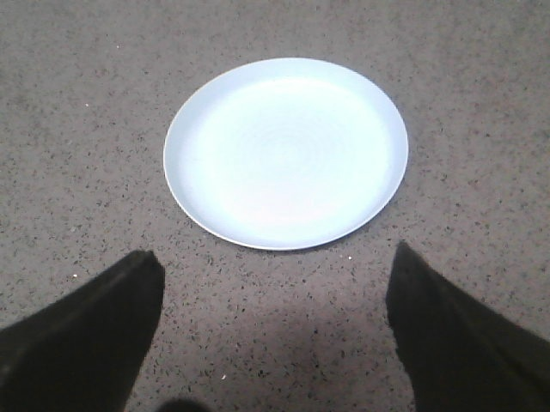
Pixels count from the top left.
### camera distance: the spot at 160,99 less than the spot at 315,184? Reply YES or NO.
NO.

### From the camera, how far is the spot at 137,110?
~15.1 inches.

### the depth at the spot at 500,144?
~12.8 inches.

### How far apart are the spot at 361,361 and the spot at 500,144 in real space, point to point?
~7.7 inches.

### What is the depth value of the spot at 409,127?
~13.6 inches.

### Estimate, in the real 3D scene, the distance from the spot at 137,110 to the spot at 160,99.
~0.9 inches.

